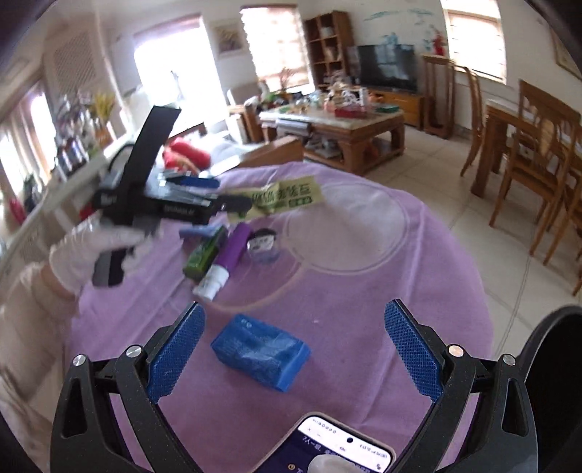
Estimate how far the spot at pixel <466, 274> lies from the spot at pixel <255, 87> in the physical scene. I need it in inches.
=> 155.3 in
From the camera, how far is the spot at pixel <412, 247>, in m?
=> 0.234 m
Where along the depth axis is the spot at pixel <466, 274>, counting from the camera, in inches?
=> 7.8 in
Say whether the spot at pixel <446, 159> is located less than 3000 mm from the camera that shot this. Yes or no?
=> Yes
